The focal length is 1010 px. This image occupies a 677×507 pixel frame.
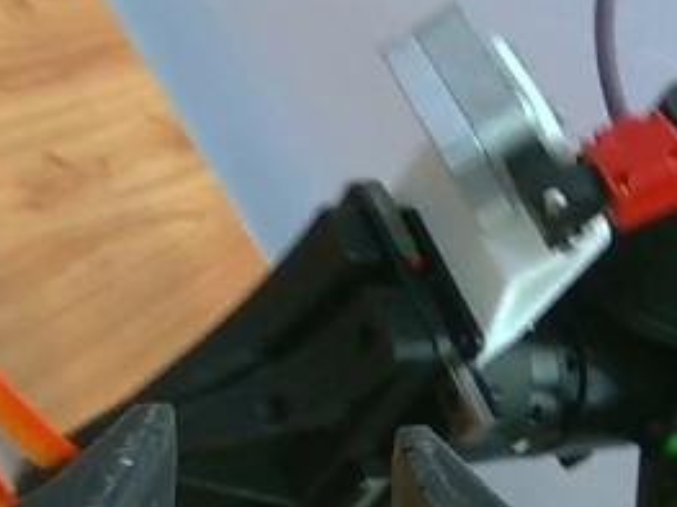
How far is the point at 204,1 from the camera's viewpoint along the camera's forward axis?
2.630ft

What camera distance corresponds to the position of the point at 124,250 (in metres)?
0.646

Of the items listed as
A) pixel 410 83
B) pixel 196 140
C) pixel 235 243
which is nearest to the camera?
pixel 410 83

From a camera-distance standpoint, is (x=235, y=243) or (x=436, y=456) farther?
(x=235, y=243)

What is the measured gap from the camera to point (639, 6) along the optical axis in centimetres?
67.6

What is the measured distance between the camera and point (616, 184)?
22.4 cm

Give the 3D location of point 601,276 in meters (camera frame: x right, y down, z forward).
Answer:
(0.077, 0.007, 0.302)

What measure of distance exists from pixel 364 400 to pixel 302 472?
39 millimetres

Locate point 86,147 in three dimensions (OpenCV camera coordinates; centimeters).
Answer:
(-16.7, -6.9, 66.2)

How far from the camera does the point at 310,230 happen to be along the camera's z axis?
0.895 feet

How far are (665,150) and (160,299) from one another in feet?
1.538

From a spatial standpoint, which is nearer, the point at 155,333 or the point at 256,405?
the point at 256,405

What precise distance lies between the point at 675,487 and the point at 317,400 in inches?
5.00

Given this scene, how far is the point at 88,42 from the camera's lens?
716 millimetres

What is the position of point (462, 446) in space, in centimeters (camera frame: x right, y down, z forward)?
(3.4, 5.4, 28.2)

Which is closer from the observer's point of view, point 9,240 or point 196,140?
point 9,240

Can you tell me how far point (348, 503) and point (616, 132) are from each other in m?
0.124

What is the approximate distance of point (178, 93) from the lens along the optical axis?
832 millimetres

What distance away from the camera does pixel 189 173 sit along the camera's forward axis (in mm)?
736

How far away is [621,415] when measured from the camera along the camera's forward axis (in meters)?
0.322

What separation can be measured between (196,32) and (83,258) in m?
0.271

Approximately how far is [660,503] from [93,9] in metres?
0.570

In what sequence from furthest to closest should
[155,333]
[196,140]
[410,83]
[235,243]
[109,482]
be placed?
[196,140] → [235,243] → [155,333] → [410,83] → [109,482]
